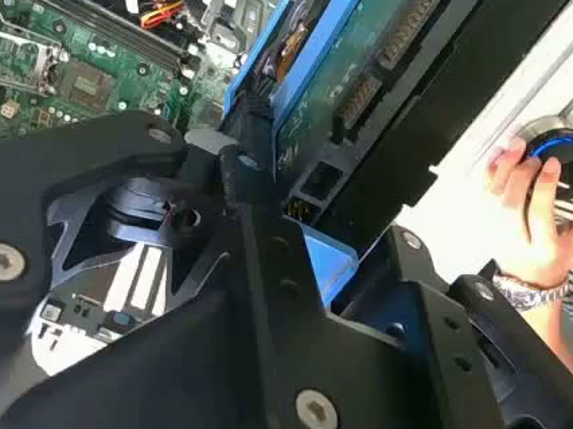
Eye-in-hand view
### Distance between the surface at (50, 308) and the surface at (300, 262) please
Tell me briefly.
Approximately 0.384 m.

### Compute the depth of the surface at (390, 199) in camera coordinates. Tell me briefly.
Approximately 0.122 m.

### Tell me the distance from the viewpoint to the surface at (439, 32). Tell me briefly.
Depth: 0.102 m.

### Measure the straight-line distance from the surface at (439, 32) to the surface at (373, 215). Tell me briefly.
Around 0.043 m.

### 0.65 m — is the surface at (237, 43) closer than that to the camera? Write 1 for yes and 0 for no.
1

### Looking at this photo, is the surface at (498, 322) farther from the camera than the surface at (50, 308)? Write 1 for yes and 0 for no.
0

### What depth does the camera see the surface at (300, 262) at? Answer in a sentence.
I'd estimate 0.089 m.

